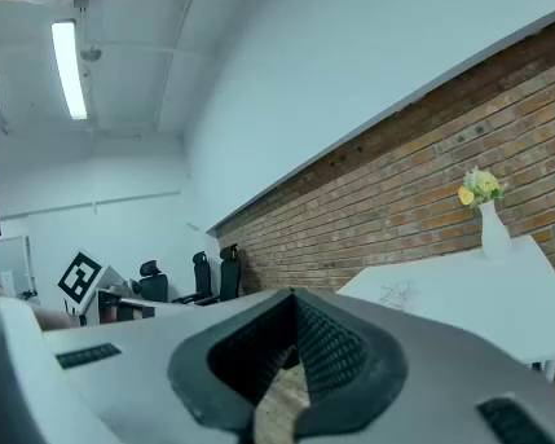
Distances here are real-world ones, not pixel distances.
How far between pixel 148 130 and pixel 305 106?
2834mm

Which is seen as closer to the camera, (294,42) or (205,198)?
(294,42)

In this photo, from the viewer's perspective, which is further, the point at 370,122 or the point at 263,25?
the point at 263,25

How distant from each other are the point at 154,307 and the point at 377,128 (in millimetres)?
1018

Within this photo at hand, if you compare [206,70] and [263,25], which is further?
[206,70]

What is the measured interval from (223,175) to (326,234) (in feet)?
4.058

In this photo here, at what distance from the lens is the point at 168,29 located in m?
1.183

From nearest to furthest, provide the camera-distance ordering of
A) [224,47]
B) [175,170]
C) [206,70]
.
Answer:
[224,47] < [206,70] < [175,170]

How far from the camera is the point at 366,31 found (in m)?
0.553

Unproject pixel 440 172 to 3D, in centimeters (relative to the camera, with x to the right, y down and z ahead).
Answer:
(67.7, -18.3, 63.4)

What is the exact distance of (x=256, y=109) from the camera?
127.1 centimetres

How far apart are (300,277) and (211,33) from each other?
2.418m

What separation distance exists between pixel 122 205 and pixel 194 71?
6.265 ft

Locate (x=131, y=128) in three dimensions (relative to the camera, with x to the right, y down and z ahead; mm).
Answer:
(-2256, -1305, 2403)

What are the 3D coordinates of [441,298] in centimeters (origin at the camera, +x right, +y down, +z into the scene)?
(47.5, 24.8, 46.0)

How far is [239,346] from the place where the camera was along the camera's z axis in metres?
0.079

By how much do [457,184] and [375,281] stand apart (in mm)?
544

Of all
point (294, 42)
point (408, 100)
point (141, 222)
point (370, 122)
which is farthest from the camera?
point (141, 222)

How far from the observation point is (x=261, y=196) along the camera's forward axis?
1.542m

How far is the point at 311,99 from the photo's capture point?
89.2 centimetres

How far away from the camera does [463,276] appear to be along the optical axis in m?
0.482

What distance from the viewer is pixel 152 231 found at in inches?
95.85

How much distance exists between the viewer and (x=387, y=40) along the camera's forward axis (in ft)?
1.671
